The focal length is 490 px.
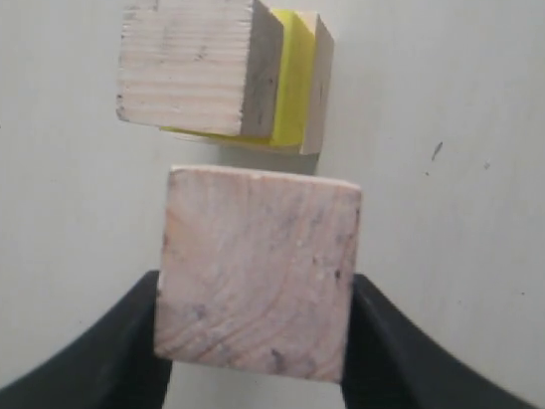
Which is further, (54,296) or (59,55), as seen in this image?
(54,296)

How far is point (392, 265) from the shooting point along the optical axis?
0.352 metres

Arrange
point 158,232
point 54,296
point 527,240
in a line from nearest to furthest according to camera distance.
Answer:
1. point 527,240
2. point 158,232
3. point 54,296

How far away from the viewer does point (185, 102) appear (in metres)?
0.169

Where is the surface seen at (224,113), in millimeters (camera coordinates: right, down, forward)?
(-17, -31, 167)

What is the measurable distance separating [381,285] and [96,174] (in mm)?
240

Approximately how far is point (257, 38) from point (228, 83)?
21 millimetres

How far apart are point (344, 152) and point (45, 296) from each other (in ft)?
0.932

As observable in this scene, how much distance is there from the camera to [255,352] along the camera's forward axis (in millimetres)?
97

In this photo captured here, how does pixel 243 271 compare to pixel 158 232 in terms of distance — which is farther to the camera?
pixel 158 232

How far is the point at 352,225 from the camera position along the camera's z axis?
0.097 metres

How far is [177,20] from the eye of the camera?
0.167 meters

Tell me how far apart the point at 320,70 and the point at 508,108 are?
0.413 feet

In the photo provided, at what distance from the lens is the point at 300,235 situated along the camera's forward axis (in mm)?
98

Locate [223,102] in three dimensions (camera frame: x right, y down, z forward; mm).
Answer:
(-17, -35, 167)

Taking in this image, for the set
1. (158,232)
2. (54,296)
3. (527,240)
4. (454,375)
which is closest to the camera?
(454,375)

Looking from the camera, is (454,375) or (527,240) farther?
(527,240)

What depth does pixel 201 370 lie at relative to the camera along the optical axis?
2.99 inches

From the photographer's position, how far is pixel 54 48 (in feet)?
1.292

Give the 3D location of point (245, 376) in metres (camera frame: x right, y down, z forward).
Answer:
(-0.004, 0.026, 0.075)

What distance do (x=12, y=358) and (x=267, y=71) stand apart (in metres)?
0.390

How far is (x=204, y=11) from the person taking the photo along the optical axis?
0.165m

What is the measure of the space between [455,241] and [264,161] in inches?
5.67
